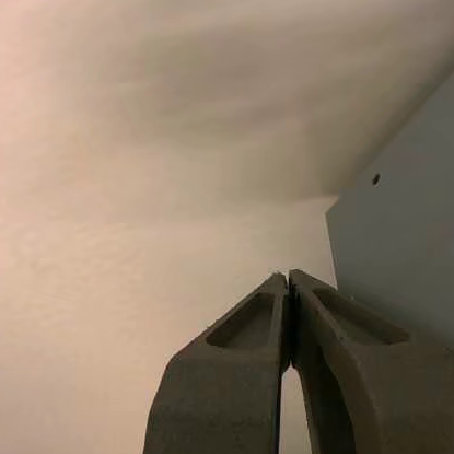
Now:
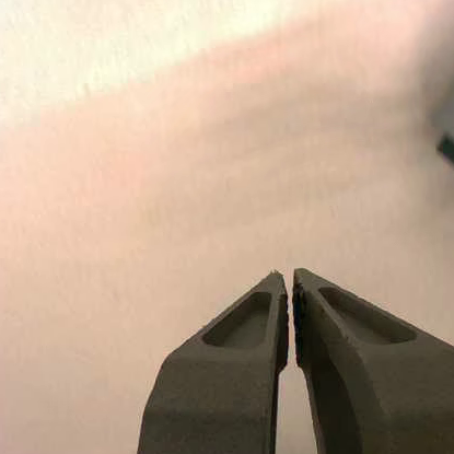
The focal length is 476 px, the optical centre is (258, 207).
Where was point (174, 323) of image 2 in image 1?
[111, 304]
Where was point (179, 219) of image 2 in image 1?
[96, 174]
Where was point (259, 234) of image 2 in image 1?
[231, 196]
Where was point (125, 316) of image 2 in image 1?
[38, 297]
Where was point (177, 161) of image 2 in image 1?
[76, 80]
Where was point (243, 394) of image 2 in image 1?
on the gripper
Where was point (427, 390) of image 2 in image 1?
on the gripper
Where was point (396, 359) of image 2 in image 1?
on the gripper
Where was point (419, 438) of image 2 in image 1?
on the gripper
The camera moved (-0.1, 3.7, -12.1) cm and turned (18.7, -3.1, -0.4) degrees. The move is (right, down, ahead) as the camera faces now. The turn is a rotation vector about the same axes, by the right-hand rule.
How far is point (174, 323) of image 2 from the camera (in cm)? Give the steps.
In image 1: (111, 304)
Lens distortion: small
Corrected for the turn = (111, 304) rotated by (-18.7, 3.1, 0.4) degrees = (120, 480)
Parallax in y = 480 - 323 = 157 px
Pixels from centre = 480 - 207 = 273 px
Depth = (focal length × move down - pixels from centre × move ahead) / parallax = (476 × 3.7 - 273 × (-12.1)) / 157 = (1761.2 - (-3303.3)) / 157 = 5064.5 / 157 = 32.3 cm
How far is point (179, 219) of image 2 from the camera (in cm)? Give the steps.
In image 1: (96, 174)
Lens distortion: small
Corrected for the turn = (96, 174) rotated by (-18.7, 3.1, 0.4) degrees = (120, 330)
Parallax in y = 330 - 219 = 111 px
Pixels from centre = 330 - 207 = 123 px
Depth = (focal length × move down - pixels from centre × move ahead) / parallax = (476 × 3.7 - 123 × (-12.1)) / 111 = (1761.2 - (-1488.3)) / 111 = 3249.5 / 111 = 29.3 cm
